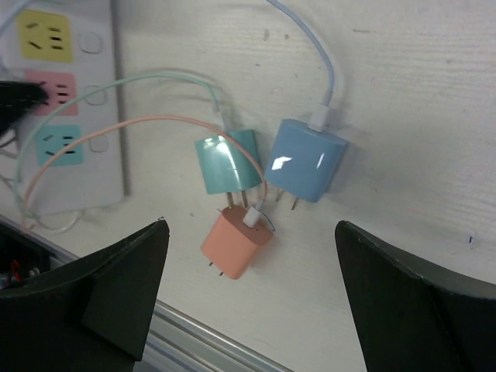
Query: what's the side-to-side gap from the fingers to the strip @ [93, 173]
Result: Left 144 millimeters
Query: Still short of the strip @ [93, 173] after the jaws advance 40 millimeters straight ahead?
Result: Yep
